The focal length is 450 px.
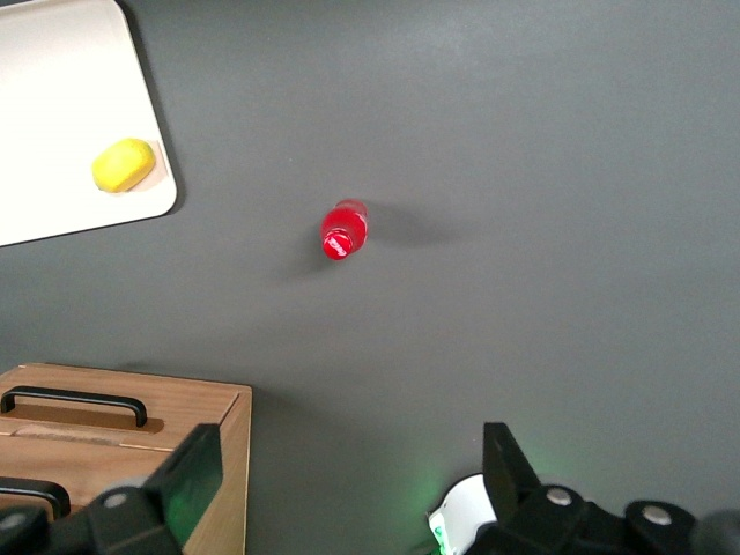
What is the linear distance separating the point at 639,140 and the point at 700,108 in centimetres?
8.1

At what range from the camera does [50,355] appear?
0.63 metres

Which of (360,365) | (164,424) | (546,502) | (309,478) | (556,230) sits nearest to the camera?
(546,502)

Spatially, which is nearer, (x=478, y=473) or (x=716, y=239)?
(x=716, y=239)

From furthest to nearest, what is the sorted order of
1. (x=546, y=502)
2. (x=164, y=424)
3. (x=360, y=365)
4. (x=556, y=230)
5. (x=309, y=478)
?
(x=309, y=478) → (x=360, y=365) → (x=556, y=230) → (x=164, y=424) → (x=546, y=502)

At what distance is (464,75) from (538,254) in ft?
0.83

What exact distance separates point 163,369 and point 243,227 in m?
0.25

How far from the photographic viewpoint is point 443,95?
1.804 feet

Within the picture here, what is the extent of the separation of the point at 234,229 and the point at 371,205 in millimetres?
185

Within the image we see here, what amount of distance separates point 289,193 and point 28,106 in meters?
0.33

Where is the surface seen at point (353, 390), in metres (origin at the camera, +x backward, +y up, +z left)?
(-0.659, -0.166, 0.032)

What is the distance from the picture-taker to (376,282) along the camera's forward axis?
615 millimetres

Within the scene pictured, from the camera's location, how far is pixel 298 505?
2.343 ft

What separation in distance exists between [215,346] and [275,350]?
0.09 meters

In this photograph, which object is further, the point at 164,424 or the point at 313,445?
the point at 313,445

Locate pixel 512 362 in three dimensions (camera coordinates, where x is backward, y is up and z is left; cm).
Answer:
(-65.3, -12.4, -20.2)

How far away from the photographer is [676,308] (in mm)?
635

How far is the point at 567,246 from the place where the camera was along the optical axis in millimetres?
606

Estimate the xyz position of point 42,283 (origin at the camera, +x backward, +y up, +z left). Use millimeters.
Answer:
(-604, -8, 456)

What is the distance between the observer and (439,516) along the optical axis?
709mm

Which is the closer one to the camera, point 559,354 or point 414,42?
point 414,42

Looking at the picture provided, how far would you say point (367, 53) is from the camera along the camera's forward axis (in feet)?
1.75

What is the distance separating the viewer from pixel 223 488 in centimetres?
55.8
